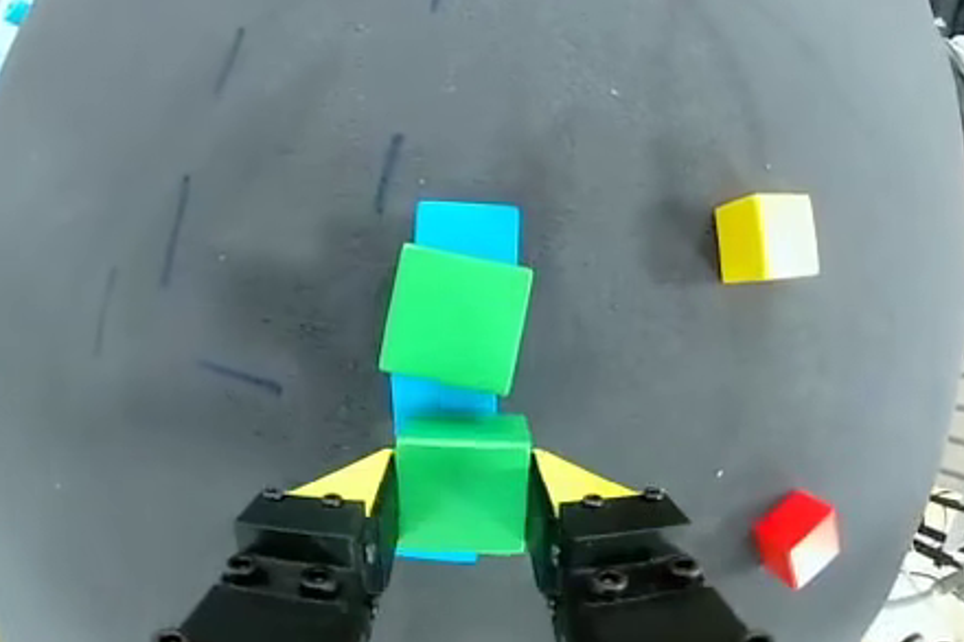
- The yellow cube near <763, 228>: which way does the green cube near <456, 314> have to move to get there, right or left?
- right
- the move from the red cube near <798, 535> to the yellow cube near <763, 228> in camera left/right, up/down, forward/back? [cm]
- left: 3.7cm, up: 12.5cm, forward: 0.2cm
- Looking at this image, is the green cube near <456, 314> too wide for a gripper whose fingers open to 5cm? (Y/N)
- N
- To drag the green cube near <456, 314> across to the red cube near <798, 535>, does it go up or down in the image?
- down
